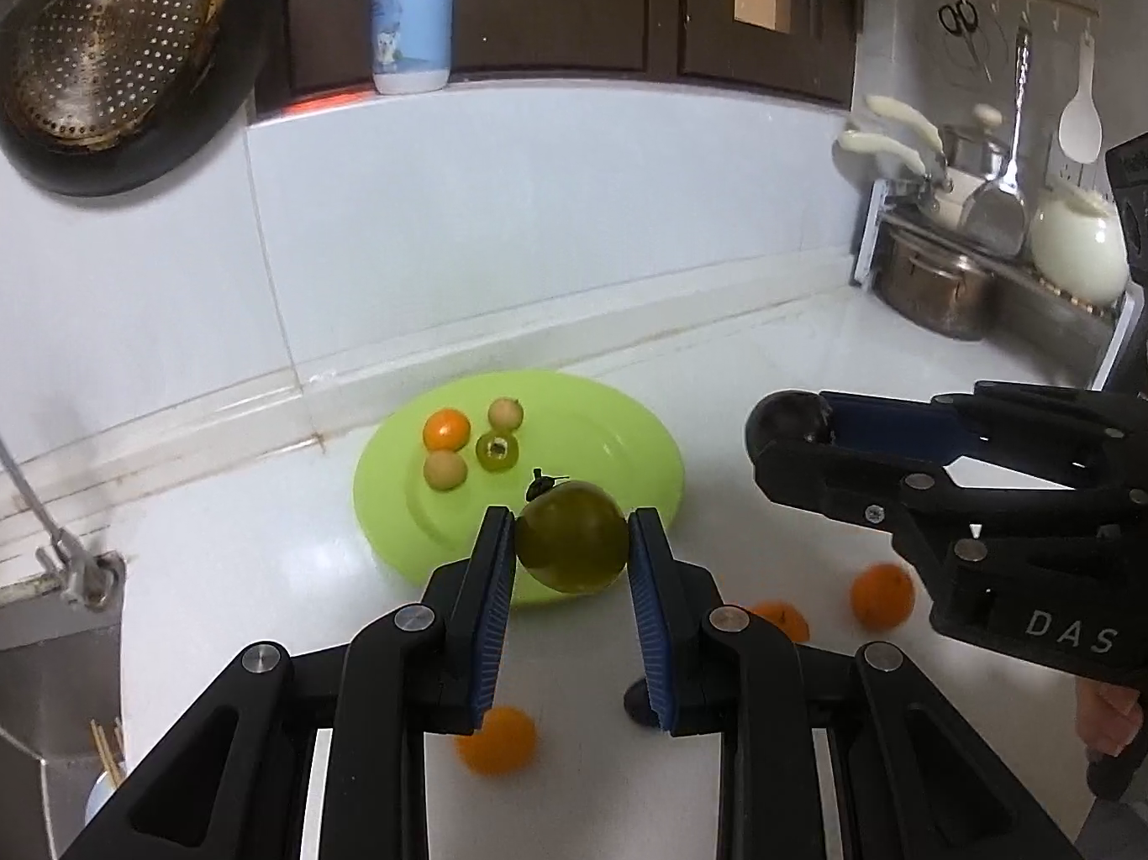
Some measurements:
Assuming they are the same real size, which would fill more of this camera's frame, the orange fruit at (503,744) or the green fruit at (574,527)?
the green fruit
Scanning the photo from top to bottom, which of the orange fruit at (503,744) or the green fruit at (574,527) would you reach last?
the orange fruit
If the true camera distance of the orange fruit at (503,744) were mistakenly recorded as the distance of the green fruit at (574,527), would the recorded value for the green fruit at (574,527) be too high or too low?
too high
